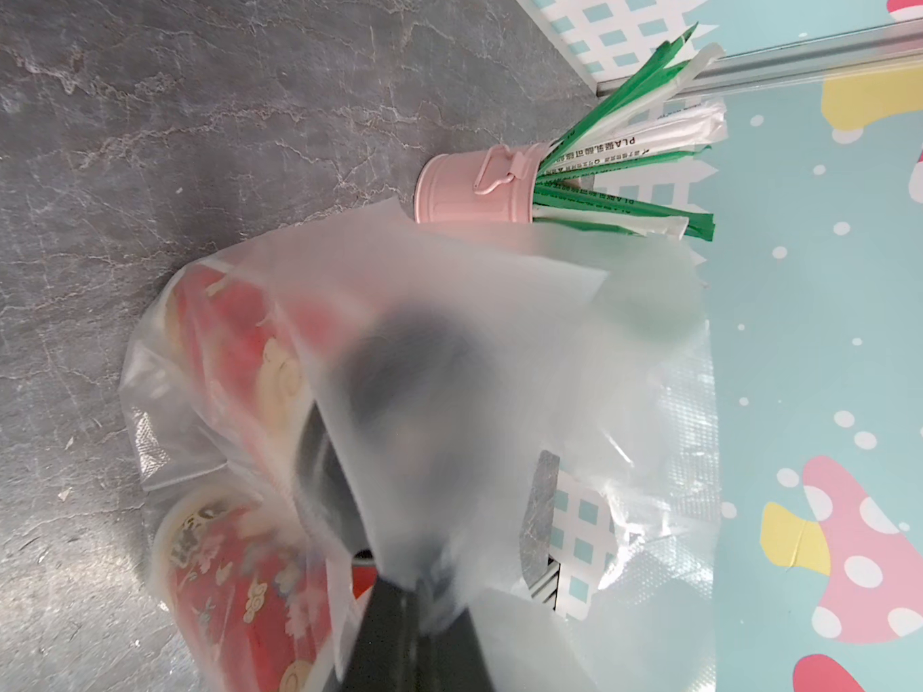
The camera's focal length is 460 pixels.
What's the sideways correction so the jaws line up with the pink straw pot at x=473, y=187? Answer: right 49 mm
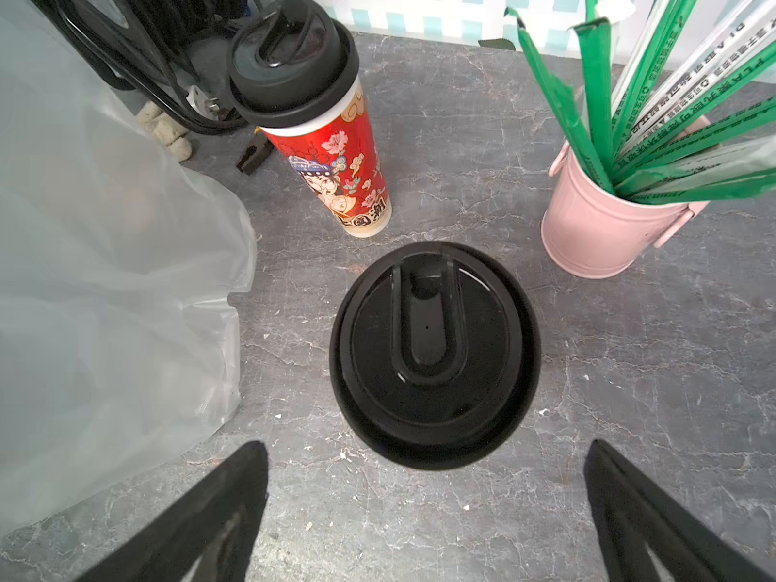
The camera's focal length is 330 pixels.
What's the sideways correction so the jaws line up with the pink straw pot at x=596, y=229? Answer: right 127 mm
